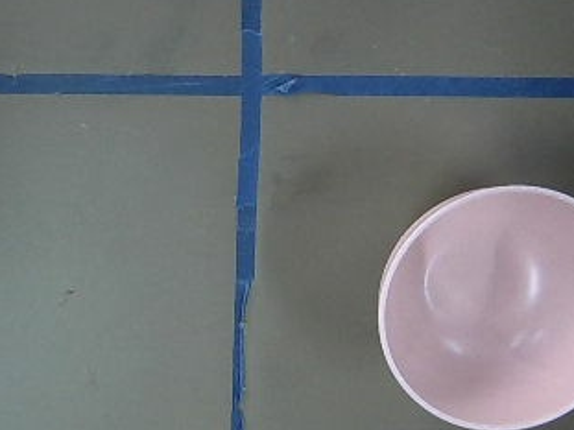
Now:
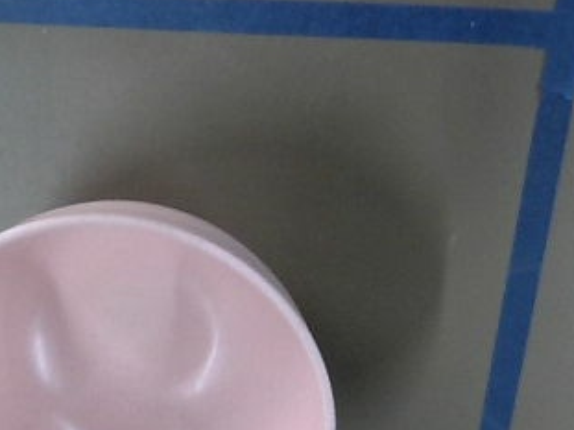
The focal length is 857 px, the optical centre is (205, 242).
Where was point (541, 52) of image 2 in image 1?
out of view
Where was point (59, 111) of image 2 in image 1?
[432, 147]
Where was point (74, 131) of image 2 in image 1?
[439, 158]
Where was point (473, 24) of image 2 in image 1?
out of view
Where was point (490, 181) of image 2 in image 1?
out of view
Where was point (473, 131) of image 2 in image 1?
out of view
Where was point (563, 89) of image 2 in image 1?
out of view
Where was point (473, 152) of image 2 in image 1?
out of view
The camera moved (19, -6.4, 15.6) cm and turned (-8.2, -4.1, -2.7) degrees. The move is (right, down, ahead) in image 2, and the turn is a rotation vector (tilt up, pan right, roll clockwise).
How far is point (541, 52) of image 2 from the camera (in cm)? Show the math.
In image 1: out of view, so can't triangulate
Depth by eye ≈ 23.7 cm
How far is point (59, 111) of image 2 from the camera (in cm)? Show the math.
In image 1: (432, 147)
Lens distortion: small
Without the rotation = (432, 147) rotated by (8.2, 4.1, 2.7) degrees = (513, 29)
Shift in x = 513 − 59 = 454 px
Pixels from centre = 513 − 205 = 308 px
Depth = (focal length × move right − pixels from centre × move ahead) / shift = (857 × 19 − 308 × 15.6) / 454 = (16283 − 4804.8) / 454 = 11478.2 / 454 = 25.3 cm
